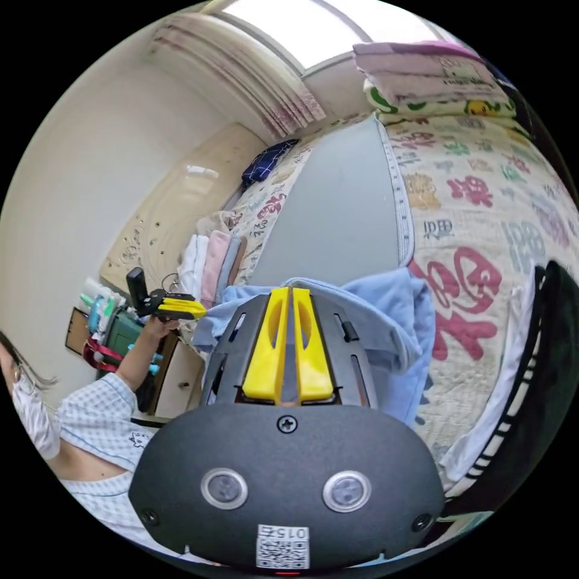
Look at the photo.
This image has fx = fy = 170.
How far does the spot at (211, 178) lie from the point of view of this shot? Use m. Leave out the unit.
1.476

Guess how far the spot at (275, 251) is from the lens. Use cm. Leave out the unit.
66.1

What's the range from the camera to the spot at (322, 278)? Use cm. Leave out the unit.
46.4

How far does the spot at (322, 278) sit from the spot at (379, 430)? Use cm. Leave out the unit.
43.8

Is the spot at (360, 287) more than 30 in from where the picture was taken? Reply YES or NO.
NO.

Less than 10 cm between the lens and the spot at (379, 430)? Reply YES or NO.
YES.

